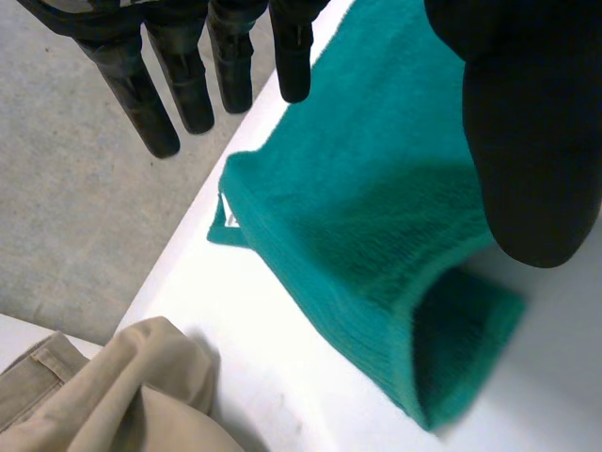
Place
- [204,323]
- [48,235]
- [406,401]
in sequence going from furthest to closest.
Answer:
[48,235] > [204,323] > [406,401]

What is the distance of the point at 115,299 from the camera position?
2.344 feet

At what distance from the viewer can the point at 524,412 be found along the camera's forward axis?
11.9 centimetres

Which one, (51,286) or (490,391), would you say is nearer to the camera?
(490,391)

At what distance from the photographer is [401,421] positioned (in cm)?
15.0

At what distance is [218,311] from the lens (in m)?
0.346

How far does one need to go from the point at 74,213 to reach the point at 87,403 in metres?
0.496

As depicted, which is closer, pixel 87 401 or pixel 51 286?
pixel 87 401

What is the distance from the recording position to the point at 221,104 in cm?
69.8

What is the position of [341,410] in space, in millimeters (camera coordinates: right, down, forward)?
(19, 87, 176)

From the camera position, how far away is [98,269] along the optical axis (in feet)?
2.261

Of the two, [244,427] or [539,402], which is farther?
[244,427]

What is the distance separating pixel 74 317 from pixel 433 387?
74.1 cm

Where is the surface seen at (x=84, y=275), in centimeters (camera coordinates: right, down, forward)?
(-40.5, 8.6, 68.2)

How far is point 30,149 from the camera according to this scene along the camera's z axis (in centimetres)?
60.3

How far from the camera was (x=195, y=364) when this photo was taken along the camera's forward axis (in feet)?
0.876

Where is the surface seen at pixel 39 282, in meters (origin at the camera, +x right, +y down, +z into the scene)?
(-0.472, 0.097, 0.657)

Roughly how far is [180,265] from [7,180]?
1.094 feet

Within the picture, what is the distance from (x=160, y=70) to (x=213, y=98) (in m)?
0.102

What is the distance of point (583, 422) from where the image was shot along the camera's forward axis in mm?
108

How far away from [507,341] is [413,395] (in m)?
0.041

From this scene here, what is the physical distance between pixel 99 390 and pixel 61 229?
49.4 cm

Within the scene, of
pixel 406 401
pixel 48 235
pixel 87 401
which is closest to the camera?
pixel 406 401
